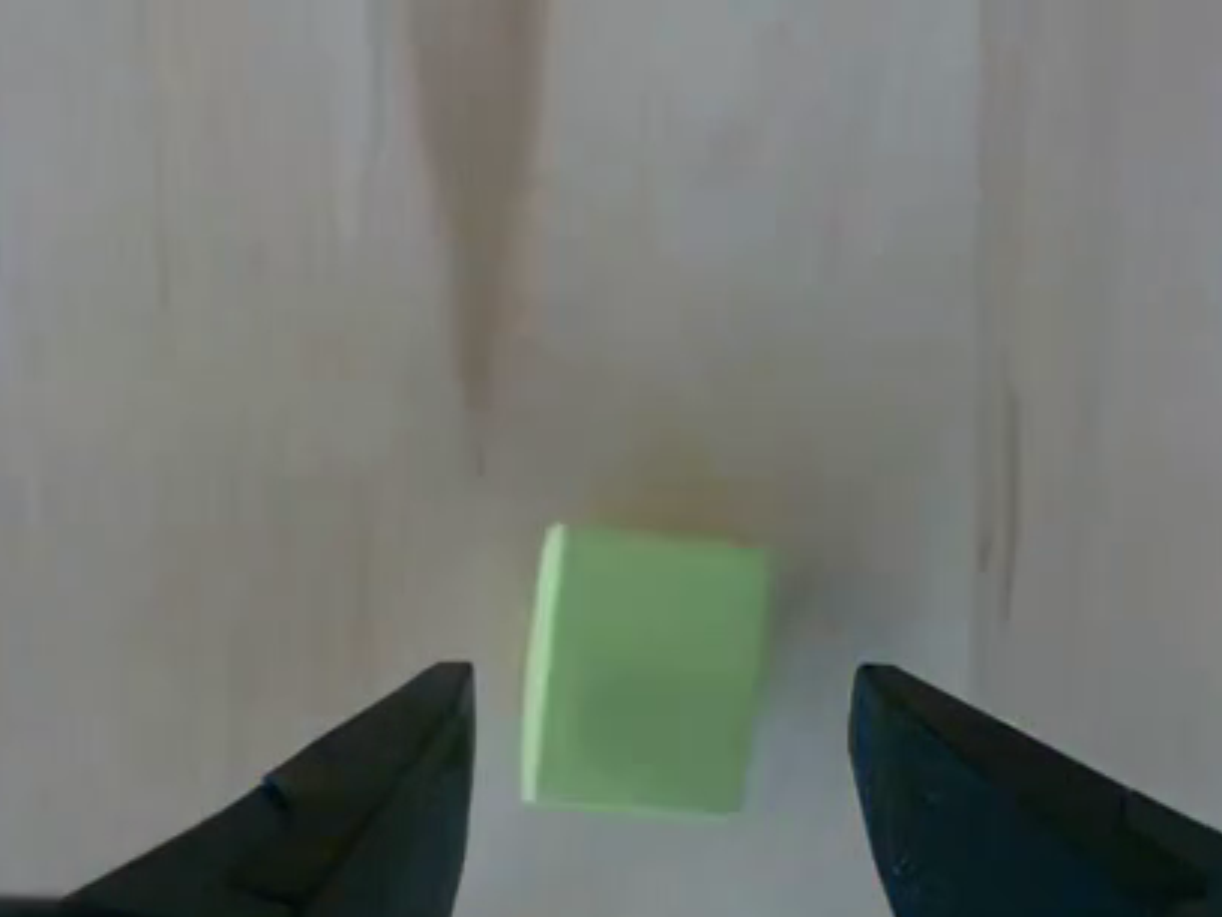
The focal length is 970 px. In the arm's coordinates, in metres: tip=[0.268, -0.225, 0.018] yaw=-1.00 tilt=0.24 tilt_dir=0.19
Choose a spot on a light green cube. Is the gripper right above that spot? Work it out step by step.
Light green cube: pixel (645, 669)
Going straight down, the gripper lands at: (658, 677)
Gap right in the image ~ -0.002 m
Gap up in the image ~ 0.001 m
Image right, in the arm's axes = (cos(yaw), sin(yaw)) = (cos(-1.00), sin(-1.00)) = (0.540, -0.841)
Image up, in the arm's axes = (-sin(yaw), cos(yaw)) = (0.841, 0.540)
Move = gap right * image right + gap up * image up = -0.002 * (0.540, -0.841) + 0.001 * (0.841, 0.540) = (0.000, 0.002) m
Target = tip + move = (0.268, -0.225) + (0.000, 0.002) = (0.268, -0.223) m
Distance to move = sqrt(0.000**2 + 0.002**2) = 0.002 m
Lined up (within 0.02 m)? 0.002 < 0.02, so yes
